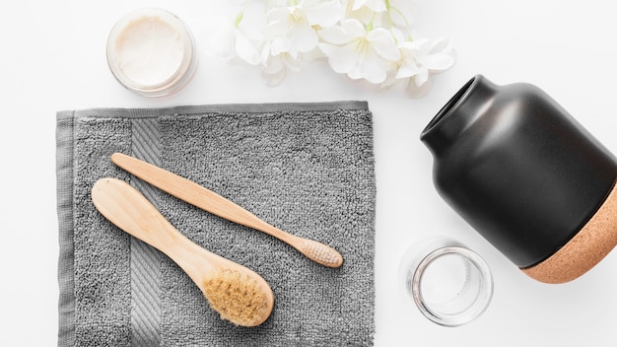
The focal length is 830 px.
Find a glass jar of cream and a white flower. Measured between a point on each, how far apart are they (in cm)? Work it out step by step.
Glass jar of cream: at (151, 52), depth ≈ 63.9 cm
White flower: at (359, 50), depth ≈ 61.1 cm
Gap across the image ≈ 15.8 cm
Depth gap = 63.9 − 61.1 = 2.8 cm
Distance = √(gap across the image² + depth gap²) = √(15.8² + 2.8²) = 16.0 cm
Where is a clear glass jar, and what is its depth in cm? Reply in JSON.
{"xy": [446, 281], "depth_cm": 63.6}
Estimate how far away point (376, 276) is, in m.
0.654
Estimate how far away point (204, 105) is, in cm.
64.9
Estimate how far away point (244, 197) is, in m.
0.651
